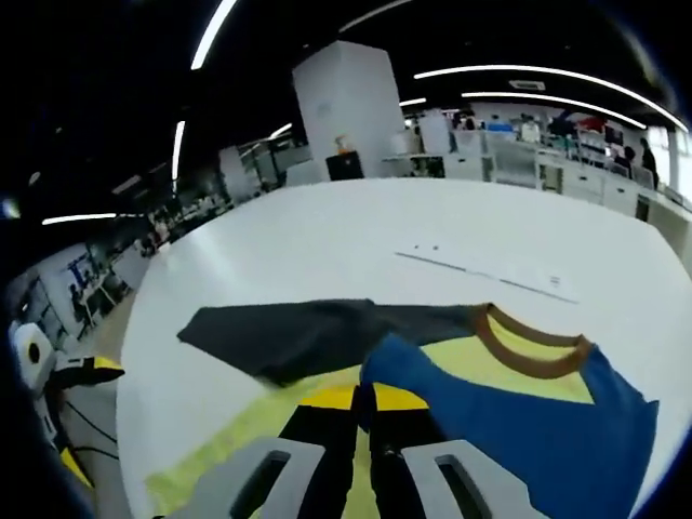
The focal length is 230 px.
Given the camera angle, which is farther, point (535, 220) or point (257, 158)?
point (257, 158)

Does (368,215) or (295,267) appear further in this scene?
(368,215)

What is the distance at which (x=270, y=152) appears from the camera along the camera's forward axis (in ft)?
14.415

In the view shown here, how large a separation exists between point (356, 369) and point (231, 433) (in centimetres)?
14.1

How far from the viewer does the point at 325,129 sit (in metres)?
2.491

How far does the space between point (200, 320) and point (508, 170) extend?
2.245 meters

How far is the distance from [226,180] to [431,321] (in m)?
5.300

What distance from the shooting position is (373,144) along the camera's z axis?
8.269 ft

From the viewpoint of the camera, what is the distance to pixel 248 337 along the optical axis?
271mm

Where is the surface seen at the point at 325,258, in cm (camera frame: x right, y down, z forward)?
(-6.1, -3.6, 41.9)

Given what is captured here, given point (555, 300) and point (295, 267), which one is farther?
point (295, 267)

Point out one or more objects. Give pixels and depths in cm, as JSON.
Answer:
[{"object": "grey sleeve", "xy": [292, 330], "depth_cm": 26.5}, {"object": "white pillar", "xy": [351, 103], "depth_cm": 220.6}, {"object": "brown collar", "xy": [529, 351], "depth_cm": 16.4}]

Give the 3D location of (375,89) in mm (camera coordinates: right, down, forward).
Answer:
(217, -2539, 2295)

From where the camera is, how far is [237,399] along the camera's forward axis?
0.631ft

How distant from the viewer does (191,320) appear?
0.332 m

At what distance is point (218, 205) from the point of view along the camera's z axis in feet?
13.369

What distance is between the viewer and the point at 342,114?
2251 millimetres

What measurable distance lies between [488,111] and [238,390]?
705.8cm
